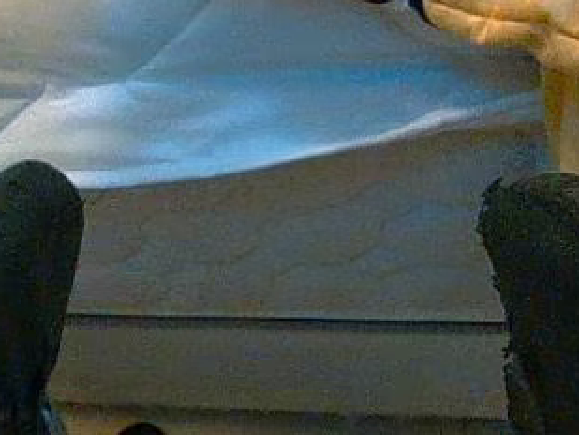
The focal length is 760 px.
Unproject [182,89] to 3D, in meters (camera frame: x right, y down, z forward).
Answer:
(-0.046, -0.055, 0.316)

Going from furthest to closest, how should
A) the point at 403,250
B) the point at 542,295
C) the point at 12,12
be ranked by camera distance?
the point at 403,250, the point at 12,12, the point at 542,295

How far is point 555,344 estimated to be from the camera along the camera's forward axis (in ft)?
0.287

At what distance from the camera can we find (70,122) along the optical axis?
1.062 feet

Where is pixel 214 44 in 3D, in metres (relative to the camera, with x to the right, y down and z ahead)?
(-0.031, -0.071, 0.303)

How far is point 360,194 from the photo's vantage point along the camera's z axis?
354 mm

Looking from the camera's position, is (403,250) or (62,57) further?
(403,250)

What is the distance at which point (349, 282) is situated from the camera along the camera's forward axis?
1.472 feet

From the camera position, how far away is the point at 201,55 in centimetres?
30.7

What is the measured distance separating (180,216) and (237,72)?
0.102 meters

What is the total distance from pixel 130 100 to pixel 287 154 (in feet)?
0.237

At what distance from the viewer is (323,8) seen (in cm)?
28.4

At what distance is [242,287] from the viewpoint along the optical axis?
464mm

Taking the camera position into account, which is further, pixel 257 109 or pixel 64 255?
pixel 257 109

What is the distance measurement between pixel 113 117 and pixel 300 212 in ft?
0.343

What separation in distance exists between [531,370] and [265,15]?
22.2 centimetres

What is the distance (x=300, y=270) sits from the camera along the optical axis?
1.429ft

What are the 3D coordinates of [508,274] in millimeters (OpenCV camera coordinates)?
(27, 7, 98)

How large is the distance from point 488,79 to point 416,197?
0.273 ft

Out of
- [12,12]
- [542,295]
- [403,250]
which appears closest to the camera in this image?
[542,295]

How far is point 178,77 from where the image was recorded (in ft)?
1.031

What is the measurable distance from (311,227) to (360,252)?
1.51 inches
